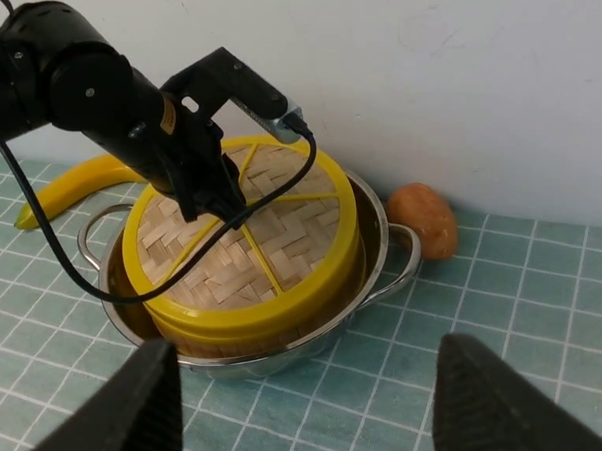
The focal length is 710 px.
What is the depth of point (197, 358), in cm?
60.0
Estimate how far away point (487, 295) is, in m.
0.678
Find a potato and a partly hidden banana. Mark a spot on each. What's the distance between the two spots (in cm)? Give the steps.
Potato: pixel (420, 212), depth ≈ 69.8 cm
Partly hidden banana: pixel (99, 172), depth ≈ 87.1 cm
Offset across the image ≈ 36.2 cm
Depth offset = 87.1 - 69.8 = 17.3 cm
Distance = √(offset across the image² + depth offset²) = √(36.2² + 17.3²) = 40.1 cm
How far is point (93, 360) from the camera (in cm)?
71.0
